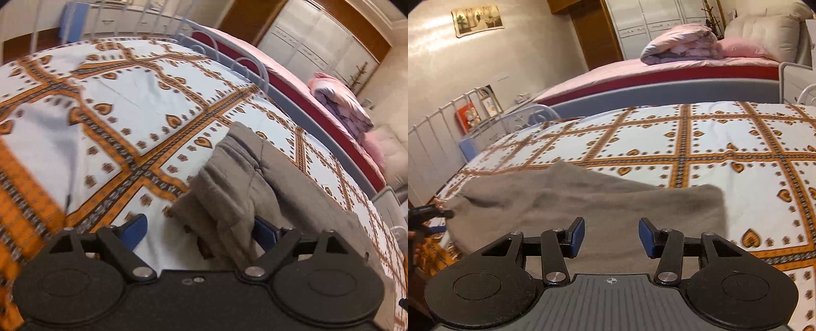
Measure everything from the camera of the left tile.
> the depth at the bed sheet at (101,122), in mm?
192 mm
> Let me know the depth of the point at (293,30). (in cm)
242.6 cm
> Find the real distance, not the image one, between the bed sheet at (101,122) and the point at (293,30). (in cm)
386.4 cm
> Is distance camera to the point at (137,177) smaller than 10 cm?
nope
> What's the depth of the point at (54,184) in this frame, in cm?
12.6 cm
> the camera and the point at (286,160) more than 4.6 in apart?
yep
